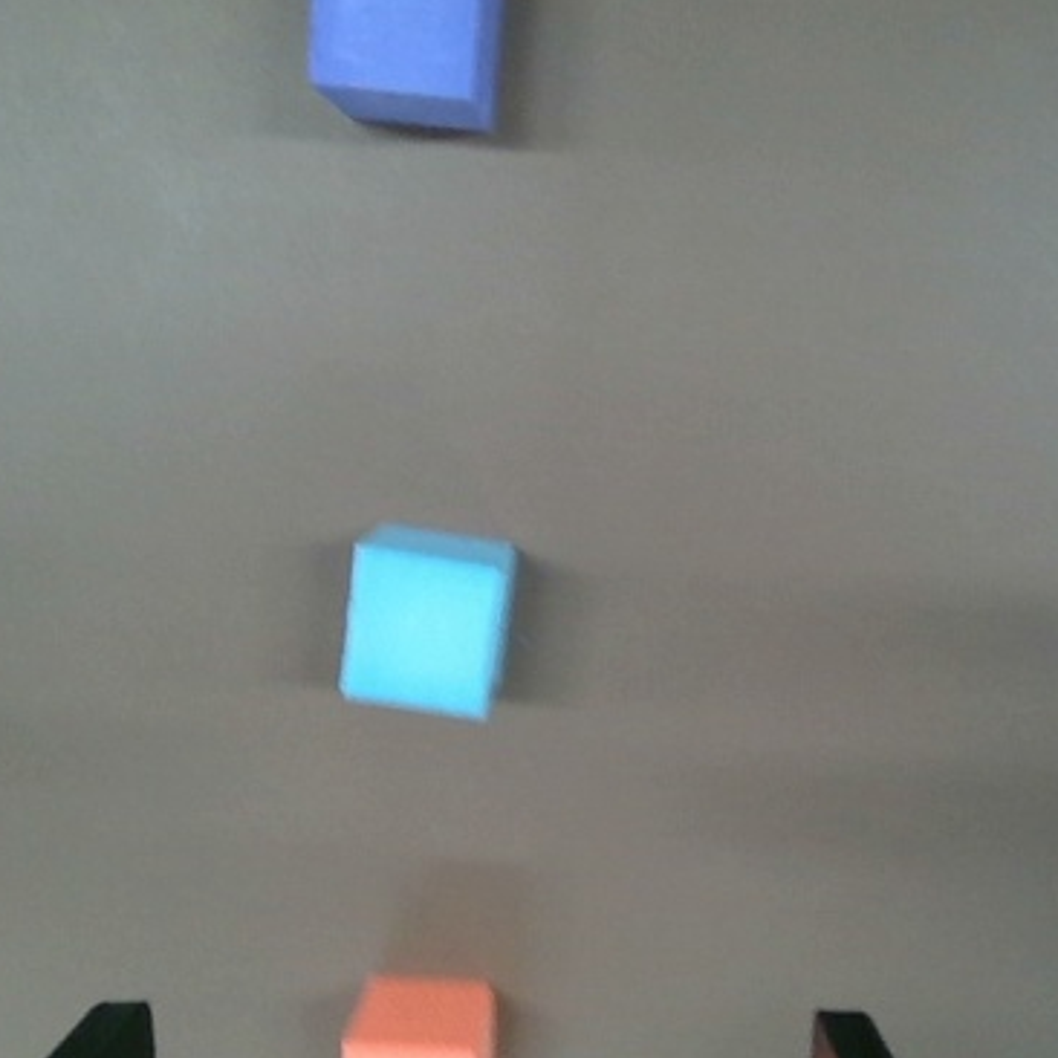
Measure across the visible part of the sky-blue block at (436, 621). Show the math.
True span ≈ 6.5 cm
Endpoints: (348, 608), (508, 633)
Span in the image = √((508 − 348)² + (633 − 608)²) = 162 px
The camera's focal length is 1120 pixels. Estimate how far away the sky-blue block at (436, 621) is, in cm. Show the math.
Depth = focal length × true span / span in the image = 1120 × 6.5 / 162 = 44.9 cm
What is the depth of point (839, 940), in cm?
53.4
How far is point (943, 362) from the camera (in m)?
0.468
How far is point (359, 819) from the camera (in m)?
0.529
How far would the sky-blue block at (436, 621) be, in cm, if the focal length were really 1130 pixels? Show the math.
Depth = focal length × true span / span in the image = 1130 × 6.5 / 162 = 45.3 cm
